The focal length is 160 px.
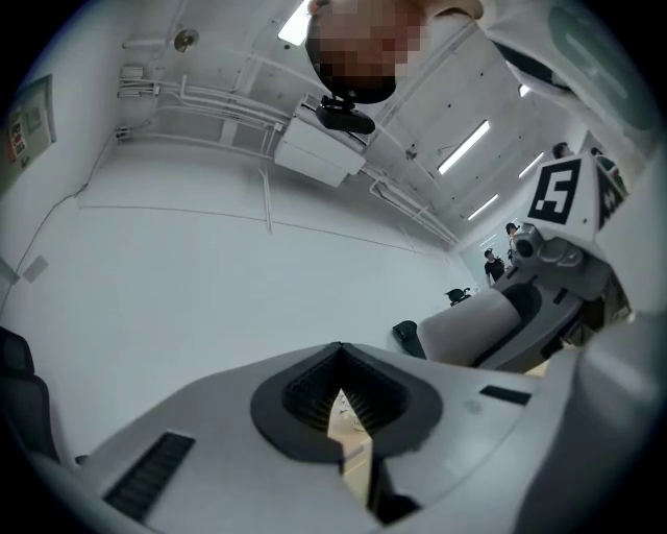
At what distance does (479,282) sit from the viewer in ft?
13.992

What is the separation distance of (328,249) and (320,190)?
3.515ft

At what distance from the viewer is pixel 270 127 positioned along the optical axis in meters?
1.295

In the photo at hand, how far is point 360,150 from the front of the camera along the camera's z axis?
63.11 inches

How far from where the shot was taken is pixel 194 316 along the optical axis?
60.5cm

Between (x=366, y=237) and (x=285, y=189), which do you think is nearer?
(x=285, y=189)

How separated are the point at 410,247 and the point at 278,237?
2.320 m

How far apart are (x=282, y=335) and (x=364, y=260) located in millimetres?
1123

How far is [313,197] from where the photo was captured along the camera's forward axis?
179.7 centimetres

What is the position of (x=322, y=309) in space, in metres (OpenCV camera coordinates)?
(-0.092, 0.285, 1.053)

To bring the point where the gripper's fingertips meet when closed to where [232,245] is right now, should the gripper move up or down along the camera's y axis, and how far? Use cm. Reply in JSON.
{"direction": "up", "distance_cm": 19.8}

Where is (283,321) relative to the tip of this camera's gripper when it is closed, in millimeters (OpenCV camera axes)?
(-310, 262, 752)

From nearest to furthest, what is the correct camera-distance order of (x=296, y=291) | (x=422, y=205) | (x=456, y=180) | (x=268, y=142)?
(x=296, y=291)
(x=268, y=142)
(x=422, y=205)
(x=456, y=180)

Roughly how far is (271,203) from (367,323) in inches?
53.11

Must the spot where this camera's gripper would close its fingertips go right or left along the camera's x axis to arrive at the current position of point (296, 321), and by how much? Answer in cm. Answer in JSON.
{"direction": "left", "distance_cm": 24.6}

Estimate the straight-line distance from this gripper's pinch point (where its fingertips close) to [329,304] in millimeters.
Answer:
1021

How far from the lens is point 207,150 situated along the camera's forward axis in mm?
1155

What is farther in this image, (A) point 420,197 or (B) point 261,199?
(A) point 420,197

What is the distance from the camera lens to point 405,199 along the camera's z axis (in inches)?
93.31

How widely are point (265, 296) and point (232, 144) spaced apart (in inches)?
74.10

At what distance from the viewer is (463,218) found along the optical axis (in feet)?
14.681

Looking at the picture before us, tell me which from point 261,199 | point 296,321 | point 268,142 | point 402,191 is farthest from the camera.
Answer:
point 402,191

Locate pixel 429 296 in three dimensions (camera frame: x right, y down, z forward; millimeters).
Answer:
(1367, 426, 2083)

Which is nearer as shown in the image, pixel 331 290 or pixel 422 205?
pixel 331 290

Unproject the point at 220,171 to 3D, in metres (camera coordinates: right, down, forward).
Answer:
(-1.126, -0.937, 1.191)

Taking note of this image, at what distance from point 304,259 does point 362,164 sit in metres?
1.395

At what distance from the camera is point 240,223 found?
104.5 centimetres
